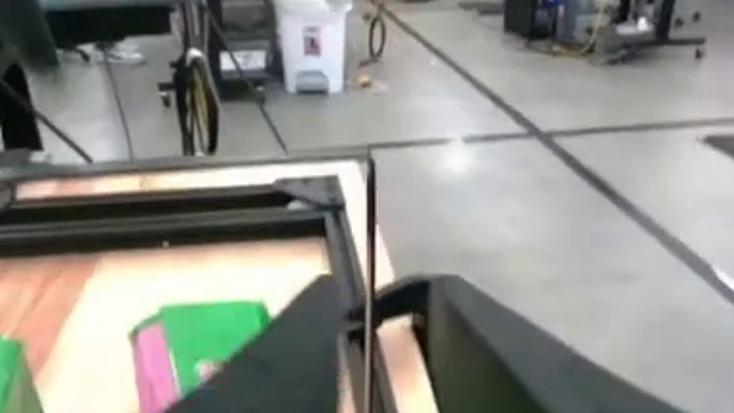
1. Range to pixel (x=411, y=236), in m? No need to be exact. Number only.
2.09
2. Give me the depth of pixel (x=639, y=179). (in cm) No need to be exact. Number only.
248
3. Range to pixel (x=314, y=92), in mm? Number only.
3516
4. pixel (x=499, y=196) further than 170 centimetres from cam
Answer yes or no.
Yes.
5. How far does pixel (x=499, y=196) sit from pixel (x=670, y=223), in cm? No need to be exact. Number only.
58
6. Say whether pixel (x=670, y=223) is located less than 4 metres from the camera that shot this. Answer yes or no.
Yes.
